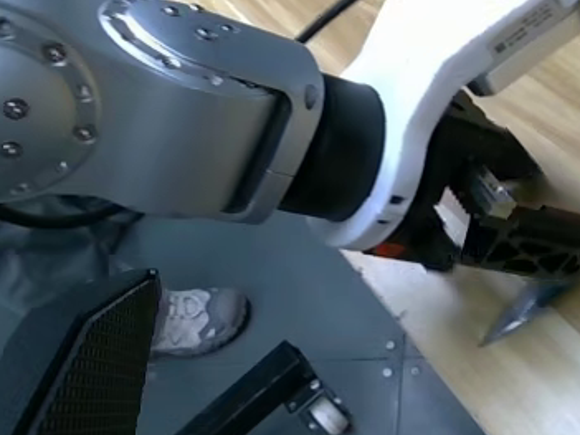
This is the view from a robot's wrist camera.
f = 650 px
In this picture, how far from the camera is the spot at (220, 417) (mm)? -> 1031 mm.
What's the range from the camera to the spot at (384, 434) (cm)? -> 102.1 cm.
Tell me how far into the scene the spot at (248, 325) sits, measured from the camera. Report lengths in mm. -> 1255 mm.
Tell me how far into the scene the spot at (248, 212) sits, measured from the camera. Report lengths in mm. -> 198 mm.
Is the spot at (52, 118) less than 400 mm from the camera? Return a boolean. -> True
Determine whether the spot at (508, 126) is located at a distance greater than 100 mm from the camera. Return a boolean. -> True
